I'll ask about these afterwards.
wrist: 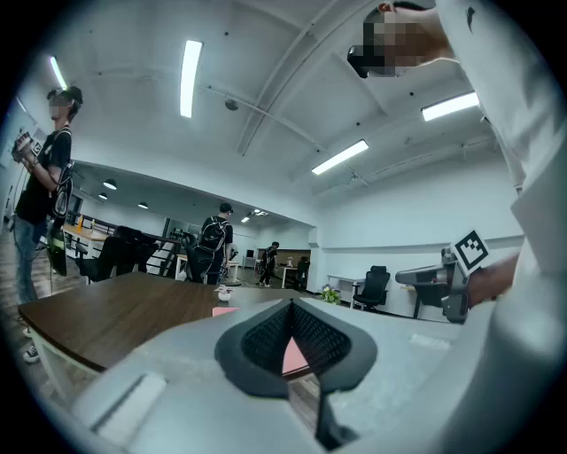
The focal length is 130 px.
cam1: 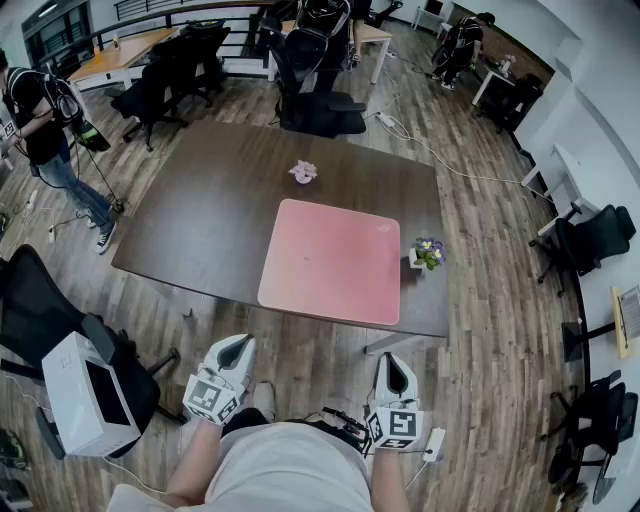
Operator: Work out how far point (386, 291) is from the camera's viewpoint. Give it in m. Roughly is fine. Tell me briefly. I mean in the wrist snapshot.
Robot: The depth at point (386, 291) is 1.9 metres.
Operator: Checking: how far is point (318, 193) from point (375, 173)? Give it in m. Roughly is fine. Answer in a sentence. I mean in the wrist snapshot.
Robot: Point (375, 173) lies at a distance from point (318, 193) of about 1.7 metres.
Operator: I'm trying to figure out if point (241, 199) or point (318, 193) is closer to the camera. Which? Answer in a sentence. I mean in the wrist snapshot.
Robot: Point (241, 199) and point (318, 193) differ in depth, and the closer of them is point (241, 199).
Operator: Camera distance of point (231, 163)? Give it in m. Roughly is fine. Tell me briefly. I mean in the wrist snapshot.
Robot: The range from the camera to point (231, 163) is 2.9 metres.
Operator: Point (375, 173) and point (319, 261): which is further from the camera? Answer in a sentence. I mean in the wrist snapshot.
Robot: When point (375, 173) and point (319, 261) are compared by camera distance, the farther is point (319, 261).
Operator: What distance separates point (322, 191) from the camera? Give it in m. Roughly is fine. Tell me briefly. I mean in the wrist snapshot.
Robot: The range from the camera to point (322, 191) is 3.7 metres.
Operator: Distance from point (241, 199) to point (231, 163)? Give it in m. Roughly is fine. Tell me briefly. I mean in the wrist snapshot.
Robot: As the crow flies, point (231, 163) to point (241, 199) is 0.9 metres.
